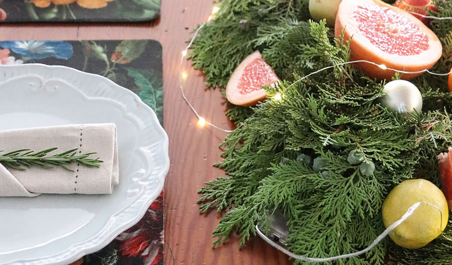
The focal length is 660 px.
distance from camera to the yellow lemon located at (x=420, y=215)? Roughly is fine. approximately 23 inches
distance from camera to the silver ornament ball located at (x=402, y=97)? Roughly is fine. approximately 25 inches
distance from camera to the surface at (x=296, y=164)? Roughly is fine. approximately 25 inches
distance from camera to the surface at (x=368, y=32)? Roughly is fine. approximately 27 inches
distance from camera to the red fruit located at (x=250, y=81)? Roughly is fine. approximately 29 inches
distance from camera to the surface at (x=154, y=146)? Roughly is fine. approximately 25 inches
